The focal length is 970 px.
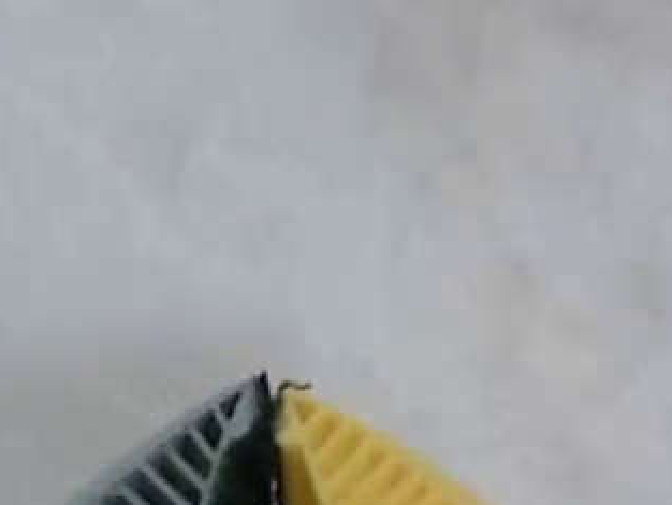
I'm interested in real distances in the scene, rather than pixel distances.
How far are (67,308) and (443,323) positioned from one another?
60 millimetres

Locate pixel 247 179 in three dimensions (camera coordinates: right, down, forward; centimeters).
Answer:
(-1.4, -1.2, 15.7)

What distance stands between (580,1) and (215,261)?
0.074m

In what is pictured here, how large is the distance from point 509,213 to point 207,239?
4.8 cm

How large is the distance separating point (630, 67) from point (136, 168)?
0.082 meters

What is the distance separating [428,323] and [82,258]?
0.056m

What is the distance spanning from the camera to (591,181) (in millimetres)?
156

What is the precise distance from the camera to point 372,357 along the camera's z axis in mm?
152

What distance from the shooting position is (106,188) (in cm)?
15.7

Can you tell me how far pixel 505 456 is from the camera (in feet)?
0.493

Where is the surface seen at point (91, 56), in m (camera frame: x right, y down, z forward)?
(-0.041, -0.033, 0.162)

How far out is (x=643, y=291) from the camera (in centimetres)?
15.4

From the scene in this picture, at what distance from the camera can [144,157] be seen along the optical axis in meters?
0.158

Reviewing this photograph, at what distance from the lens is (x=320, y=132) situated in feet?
0.519

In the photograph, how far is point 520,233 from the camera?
6.09 inches

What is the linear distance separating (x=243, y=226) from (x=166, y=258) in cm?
1.3

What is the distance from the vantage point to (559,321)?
15.3 cm

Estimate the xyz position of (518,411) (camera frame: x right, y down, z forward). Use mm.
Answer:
(28, 24, 151)
